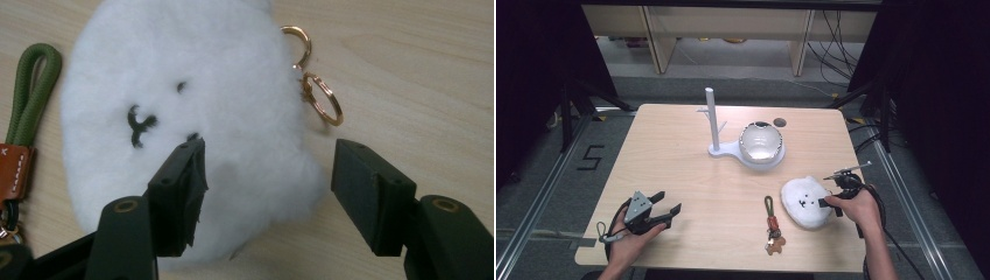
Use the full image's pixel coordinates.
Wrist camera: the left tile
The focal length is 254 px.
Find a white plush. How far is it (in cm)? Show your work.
Location: (187, 117)
Opposite edges: (63, 146), (302, 109)
Apparent size = sqrt((302 - 63)**2 + (146 - 109)**2) = 242 px
Physical size ~ 13.5 cm
Depth = focal length * physical size / apparent size = 254 * 13.5 / 242 = 14.2 cm
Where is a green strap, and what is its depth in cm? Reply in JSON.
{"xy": [32, 87], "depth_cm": 16.9}
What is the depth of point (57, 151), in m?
0.163
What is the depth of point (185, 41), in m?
0.138
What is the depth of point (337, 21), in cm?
14.1
